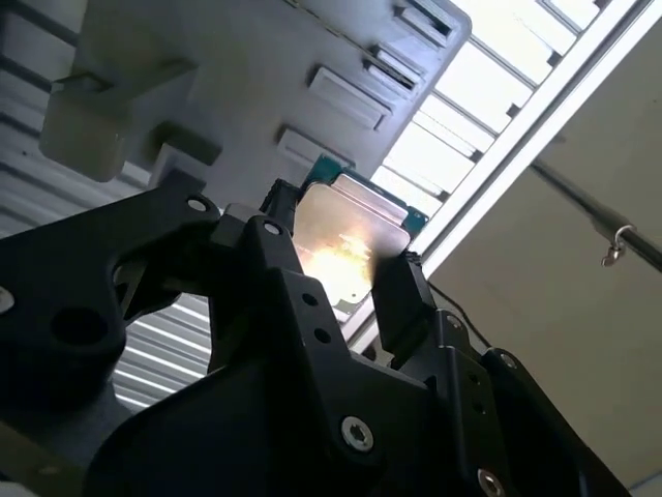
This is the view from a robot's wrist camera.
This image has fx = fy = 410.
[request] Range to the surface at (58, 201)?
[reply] 33 centimeters
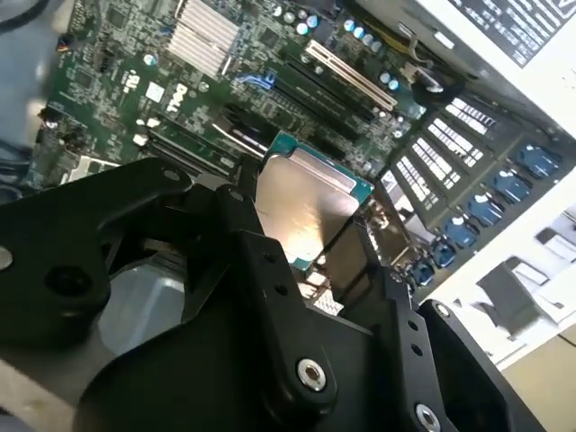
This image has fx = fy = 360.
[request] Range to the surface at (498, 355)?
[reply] 53 centimeters
